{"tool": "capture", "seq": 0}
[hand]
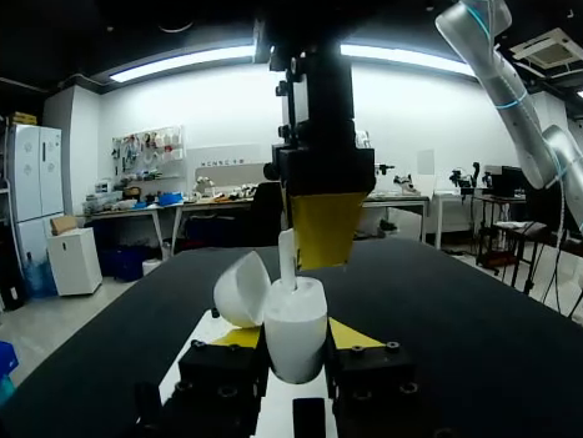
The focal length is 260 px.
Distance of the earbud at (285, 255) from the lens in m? 0.11 metres
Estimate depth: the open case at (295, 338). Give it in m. 0.09 metres
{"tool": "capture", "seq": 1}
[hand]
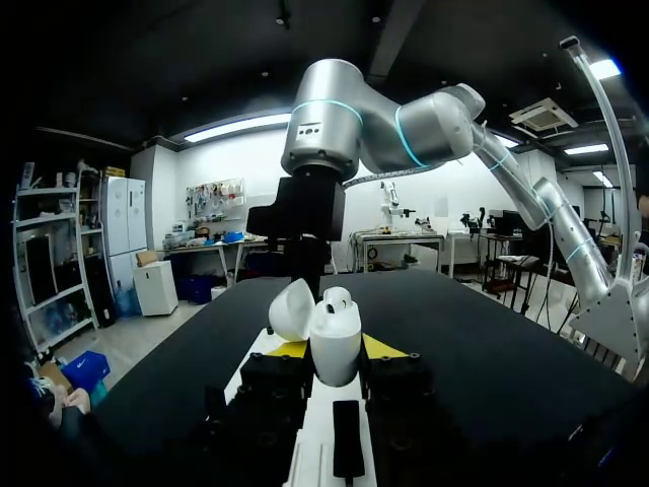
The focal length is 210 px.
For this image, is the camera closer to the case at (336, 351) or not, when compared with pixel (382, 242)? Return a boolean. True
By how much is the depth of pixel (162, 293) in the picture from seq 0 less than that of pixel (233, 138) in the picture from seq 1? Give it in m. 2.43 metres
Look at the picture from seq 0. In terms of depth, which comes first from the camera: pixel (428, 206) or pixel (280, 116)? Pixel (428, 206)
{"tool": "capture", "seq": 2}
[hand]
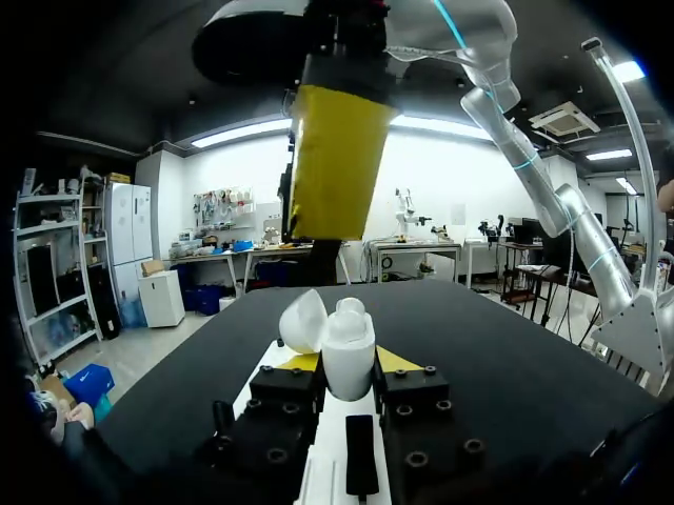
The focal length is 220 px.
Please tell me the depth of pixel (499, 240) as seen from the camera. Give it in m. 2.56 metres
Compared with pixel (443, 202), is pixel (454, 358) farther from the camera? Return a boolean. False
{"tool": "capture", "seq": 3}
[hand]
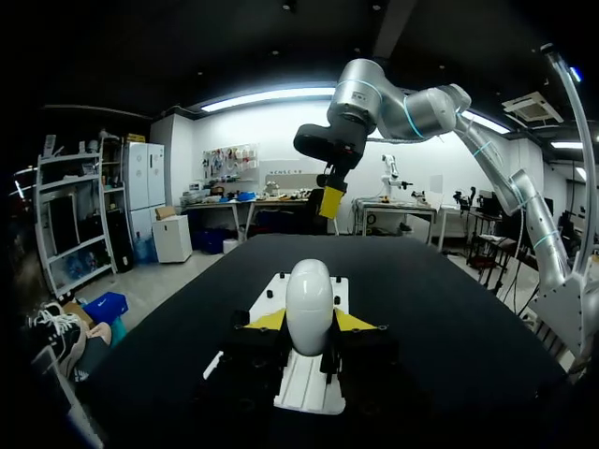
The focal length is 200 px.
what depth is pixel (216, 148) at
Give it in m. 3.12 metres
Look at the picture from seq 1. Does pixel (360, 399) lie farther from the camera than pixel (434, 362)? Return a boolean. False
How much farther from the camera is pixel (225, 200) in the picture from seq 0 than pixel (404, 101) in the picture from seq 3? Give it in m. 2.34 metres
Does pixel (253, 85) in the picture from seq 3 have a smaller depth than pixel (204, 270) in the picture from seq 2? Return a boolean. True
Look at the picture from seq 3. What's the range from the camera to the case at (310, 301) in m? 0.09 metres
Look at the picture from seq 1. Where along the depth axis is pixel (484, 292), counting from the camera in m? 2.41 metres
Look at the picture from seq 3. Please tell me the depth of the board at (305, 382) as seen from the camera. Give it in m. 0.17 metres
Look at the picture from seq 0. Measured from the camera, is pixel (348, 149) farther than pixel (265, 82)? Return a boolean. False
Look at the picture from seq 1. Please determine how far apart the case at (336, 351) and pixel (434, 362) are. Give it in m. 0.23 metres
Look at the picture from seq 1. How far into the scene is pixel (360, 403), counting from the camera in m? 0.18 metres
